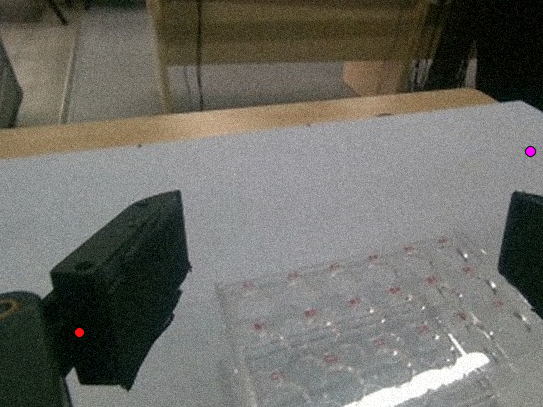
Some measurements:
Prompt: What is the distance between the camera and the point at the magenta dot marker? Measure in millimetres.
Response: 453 mm

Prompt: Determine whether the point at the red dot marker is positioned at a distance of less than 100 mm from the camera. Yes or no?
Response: yes

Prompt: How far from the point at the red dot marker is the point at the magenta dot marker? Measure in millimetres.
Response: 545 mm

